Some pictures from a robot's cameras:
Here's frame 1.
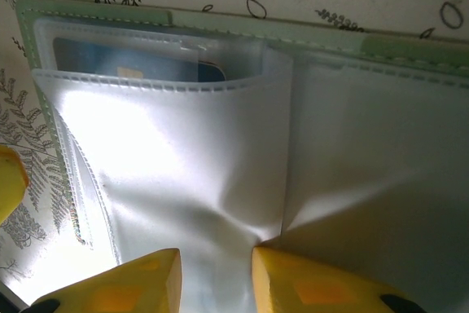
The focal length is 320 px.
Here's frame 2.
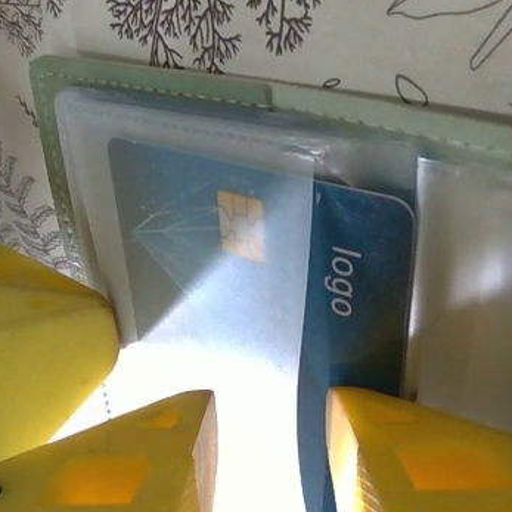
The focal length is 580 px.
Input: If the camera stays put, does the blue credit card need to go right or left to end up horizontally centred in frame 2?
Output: Left.
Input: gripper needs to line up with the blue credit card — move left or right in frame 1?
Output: Left.
